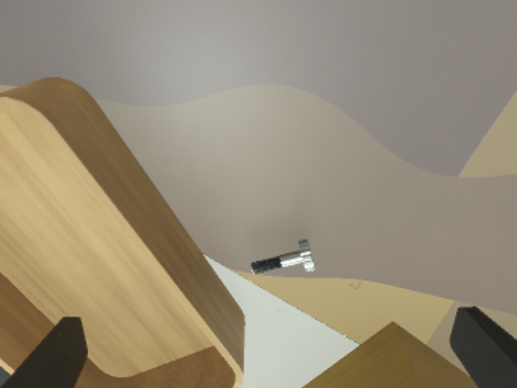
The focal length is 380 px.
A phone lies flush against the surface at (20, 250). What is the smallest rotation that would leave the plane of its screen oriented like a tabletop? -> About 0 degrees
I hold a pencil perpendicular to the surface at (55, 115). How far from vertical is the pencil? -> About 89 degrees
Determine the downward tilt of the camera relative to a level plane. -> About 64 degrees
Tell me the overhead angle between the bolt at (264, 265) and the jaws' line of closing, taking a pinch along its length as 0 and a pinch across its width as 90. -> About 17 degrees
